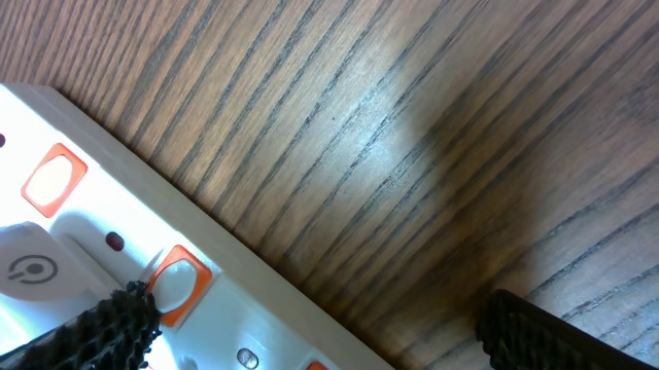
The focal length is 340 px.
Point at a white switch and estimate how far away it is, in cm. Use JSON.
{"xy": [172, 289], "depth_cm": 10.2}
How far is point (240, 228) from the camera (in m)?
0.118
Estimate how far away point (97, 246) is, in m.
0.104
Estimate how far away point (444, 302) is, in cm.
10.3
